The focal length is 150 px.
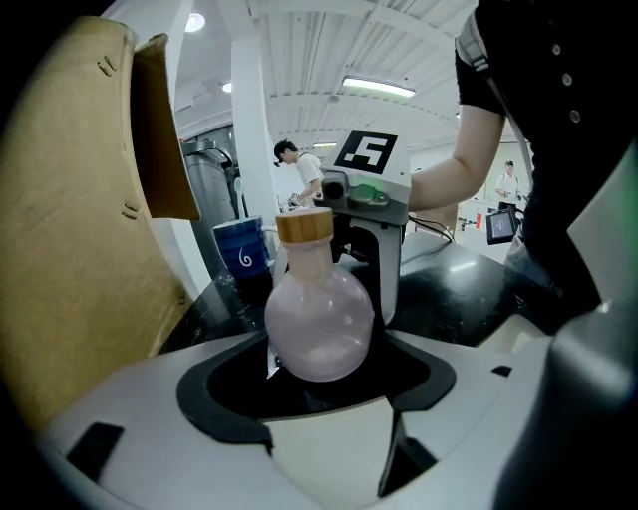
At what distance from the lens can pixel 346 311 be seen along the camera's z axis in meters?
0.070

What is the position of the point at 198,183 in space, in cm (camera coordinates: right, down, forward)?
(-57.1, -34.1, 56.0)

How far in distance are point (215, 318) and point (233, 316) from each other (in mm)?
25

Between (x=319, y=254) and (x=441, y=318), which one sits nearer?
(x=319, y=254)

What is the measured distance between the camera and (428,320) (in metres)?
0.118

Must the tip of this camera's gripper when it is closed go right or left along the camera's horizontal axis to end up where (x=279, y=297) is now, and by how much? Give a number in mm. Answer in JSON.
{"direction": "left", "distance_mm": 28}

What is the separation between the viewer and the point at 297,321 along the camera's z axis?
0.219 feet

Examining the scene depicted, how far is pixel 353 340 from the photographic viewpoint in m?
0.071

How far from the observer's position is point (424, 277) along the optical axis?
0.179 m

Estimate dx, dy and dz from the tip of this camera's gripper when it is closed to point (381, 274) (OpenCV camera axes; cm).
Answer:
(4.0, -3.9, 0.2)

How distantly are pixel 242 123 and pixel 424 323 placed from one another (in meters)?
1.495

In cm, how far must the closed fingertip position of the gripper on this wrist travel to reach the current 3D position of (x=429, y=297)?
12.0

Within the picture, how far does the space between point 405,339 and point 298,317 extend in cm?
5.3

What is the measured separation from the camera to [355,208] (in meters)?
0.142

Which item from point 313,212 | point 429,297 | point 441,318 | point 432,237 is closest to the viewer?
point 313,212

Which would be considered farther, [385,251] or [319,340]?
[385,251]

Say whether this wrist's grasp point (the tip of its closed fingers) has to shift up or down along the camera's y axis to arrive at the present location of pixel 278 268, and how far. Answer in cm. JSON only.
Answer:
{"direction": "up", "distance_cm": 4.1}

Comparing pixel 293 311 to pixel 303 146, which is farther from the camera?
pixel 303 146

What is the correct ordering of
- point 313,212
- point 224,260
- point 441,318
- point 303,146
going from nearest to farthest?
point 313,212
point 441,318
point 224,260
point 303,146

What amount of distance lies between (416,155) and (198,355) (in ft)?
23.907

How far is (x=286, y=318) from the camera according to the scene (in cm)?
6.8

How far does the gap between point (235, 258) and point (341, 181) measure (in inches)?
6.38

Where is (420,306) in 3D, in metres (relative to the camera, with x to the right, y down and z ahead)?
(0.105, 0.053, 0.136)

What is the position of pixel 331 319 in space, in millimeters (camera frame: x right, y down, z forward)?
(6, 30, 67)

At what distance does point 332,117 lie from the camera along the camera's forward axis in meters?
2.938

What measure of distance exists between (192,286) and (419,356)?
60.0 centimetres

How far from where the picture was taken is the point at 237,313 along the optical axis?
15.8 centimetres
